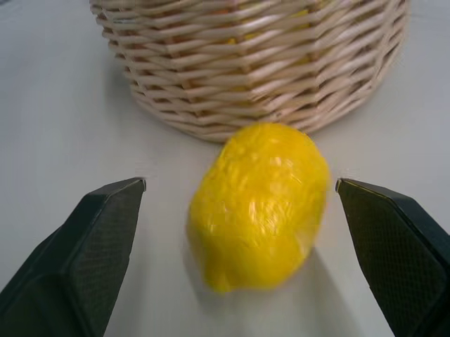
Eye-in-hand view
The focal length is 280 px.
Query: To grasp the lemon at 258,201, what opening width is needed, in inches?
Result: about 2.0 in
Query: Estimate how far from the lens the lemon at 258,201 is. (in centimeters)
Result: about 9.8 cm
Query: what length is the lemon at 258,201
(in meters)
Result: about 0.072 m
